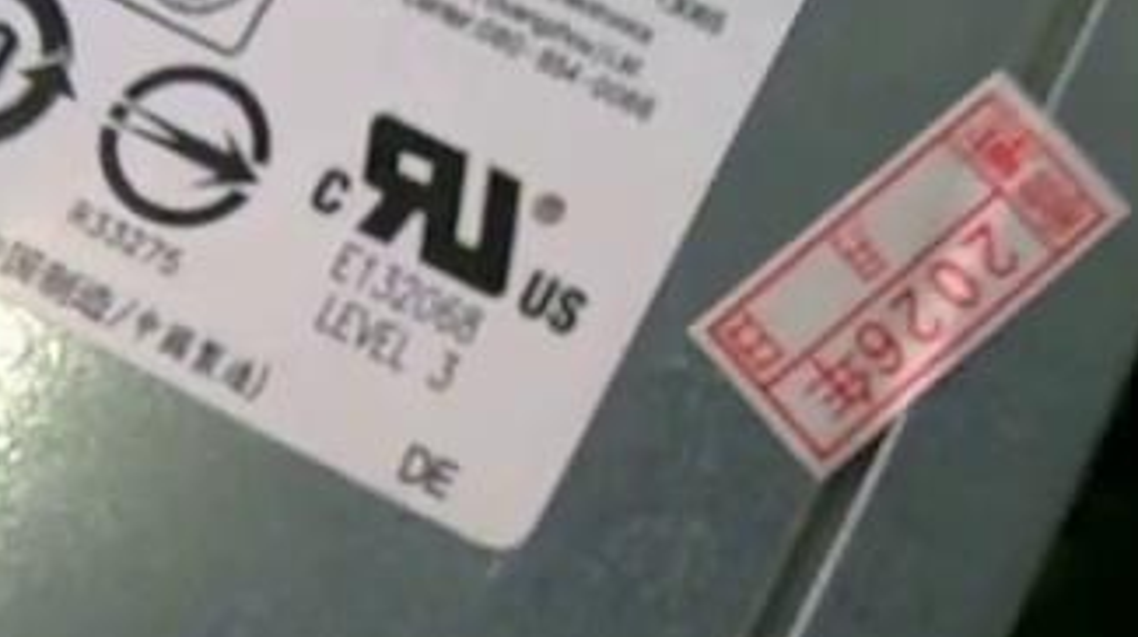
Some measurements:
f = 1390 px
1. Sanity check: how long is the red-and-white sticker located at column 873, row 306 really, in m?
0.015
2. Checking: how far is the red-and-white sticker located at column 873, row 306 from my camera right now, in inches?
1.9
